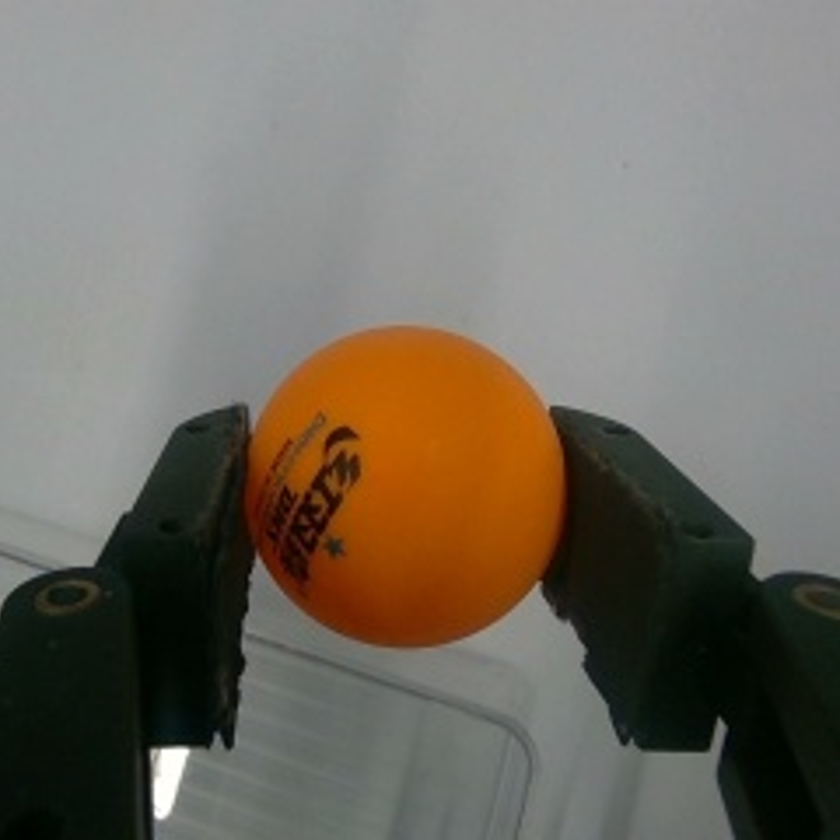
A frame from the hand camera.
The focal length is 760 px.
Q1. Quick check: width of the orange ball?
A1. 3.4 cm

Q2. From this vantage point, how far off is the orange ball?
A2. 7.4 cm

